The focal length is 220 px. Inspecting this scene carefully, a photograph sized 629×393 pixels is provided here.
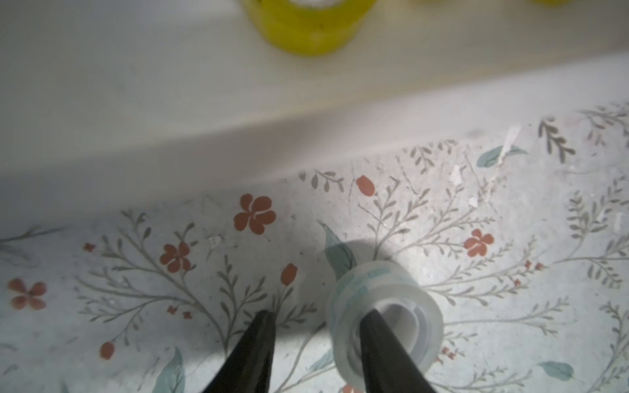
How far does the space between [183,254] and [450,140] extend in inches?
4.79

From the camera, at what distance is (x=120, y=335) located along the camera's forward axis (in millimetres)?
94

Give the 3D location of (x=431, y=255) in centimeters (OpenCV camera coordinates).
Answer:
(5.5, 2.6, 10.4)

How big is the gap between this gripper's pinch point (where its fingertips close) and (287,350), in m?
0.023

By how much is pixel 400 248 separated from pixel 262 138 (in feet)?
0.248

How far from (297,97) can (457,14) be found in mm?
67

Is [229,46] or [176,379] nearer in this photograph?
[229,46]

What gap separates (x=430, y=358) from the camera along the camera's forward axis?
9.1cm

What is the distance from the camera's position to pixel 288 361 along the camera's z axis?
0.105 m

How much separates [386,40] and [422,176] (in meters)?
0.052

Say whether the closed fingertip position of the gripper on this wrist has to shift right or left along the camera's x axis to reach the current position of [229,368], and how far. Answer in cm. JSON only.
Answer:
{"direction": "left", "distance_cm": 2.4}

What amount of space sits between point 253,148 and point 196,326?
7.7 centimetres

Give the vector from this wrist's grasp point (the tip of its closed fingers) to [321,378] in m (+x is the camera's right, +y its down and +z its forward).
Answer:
(0.003, 0.034, 0.013)

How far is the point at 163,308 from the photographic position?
94mm

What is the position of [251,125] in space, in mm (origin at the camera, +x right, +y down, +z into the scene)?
(-24, -25, 85)

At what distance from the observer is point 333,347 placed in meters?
0.085

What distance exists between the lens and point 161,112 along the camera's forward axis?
3.15 inches

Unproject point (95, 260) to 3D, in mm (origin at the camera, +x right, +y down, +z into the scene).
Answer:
(-87, 24, 88)

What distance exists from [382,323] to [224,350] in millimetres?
72

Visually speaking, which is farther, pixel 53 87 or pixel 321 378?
pixel 321 378

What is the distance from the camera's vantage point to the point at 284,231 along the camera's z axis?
9.4 cm

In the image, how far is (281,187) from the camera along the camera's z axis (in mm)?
91

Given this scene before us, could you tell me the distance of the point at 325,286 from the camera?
0.100 meters

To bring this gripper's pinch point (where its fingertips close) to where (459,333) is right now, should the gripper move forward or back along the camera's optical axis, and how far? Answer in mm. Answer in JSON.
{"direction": "forward", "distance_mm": 18}
